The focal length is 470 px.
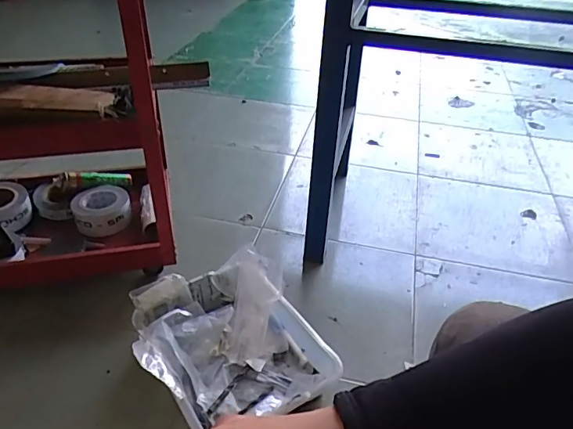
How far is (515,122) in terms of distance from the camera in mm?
1924

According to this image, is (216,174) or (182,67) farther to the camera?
(216,174)

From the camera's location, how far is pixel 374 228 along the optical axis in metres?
1.291

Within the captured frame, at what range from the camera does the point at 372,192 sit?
144.7 cm

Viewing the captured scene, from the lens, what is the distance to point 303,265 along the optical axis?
46.67 inches

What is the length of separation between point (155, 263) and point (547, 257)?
3.232ft

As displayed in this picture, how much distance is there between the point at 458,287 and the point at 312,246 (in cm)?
36.4

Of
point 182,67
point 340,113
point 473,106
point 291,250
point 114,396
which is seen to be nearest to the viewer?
point 114,396

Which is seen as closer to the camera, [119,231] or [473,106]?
[119,231]

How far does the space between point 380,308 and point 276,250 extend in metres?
0.313

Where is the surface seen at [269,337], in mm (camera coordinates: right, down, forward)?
(-33, 243, 936)

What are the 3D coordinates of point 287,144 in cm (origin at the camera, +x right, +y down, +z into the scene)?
(0.4, -25.3, 169.9)

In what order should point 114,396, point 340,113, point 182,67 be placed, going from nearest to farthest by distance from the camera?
point 114,396, point 182,67, point 340,113

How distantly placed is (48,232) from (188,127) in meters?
0.648

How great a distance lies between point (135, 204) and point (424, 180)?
89.5 cm

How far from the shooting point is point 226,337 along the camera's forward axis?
0.902 meters

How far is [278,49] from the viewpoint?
2628mm

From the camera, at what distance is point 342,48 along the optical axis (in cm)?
90.3

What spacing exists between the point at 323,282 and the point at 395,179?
1.761 feet

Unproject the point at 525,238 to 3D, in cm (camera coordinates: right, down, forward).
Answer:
(65.5, 6.5, 128.9)

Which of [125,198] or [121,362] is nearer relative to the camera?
[121,362]

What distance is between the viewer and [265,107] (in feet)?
6.472

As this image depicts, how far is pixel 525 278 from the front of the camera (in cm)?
116.4
